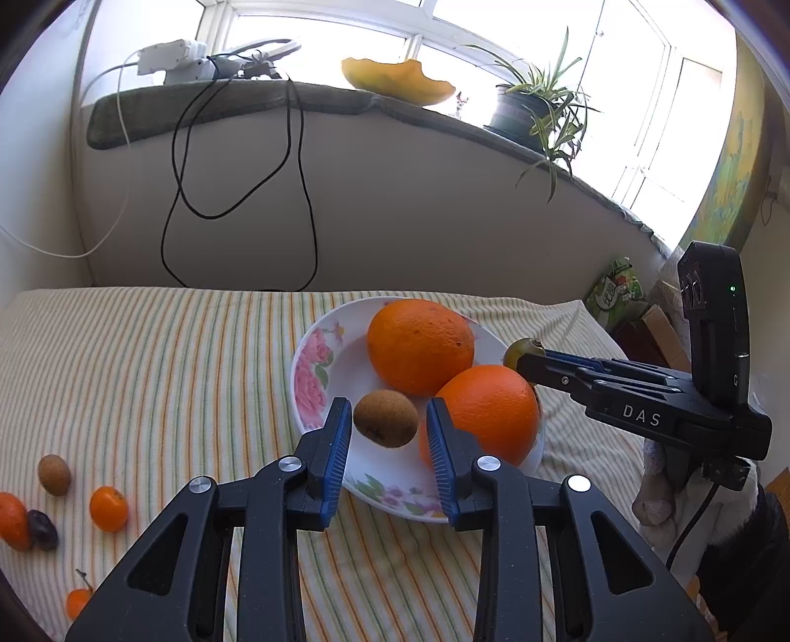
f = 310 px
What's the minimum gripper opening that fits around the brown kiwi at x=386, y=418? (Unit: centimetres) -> I'd say 2.5 centimetres.
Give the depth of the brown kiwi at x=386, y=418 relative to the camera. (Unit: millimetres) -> Looks like 109 millimetres.
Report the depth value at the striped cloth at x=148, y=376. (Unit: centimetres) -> Roughly 16.3 centimetres from the viewpoint.
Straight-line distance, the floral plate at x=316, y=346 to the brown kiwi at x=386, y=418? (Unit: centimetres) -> 10.0 centimetres or so.
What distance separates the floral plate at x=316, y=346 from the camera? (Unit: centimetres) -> It's about 19.5 centimetres away.
